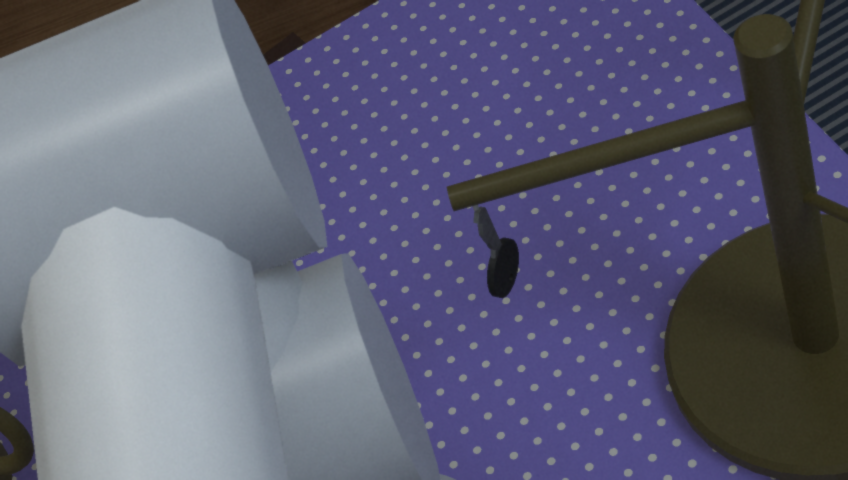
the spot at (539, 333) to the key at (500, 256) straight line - 6.1 in
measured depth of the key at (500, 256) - 26.7 in
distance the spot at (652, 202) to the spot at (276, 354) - 13.6 in
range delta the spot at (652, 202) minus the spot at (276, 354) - 11.6 in
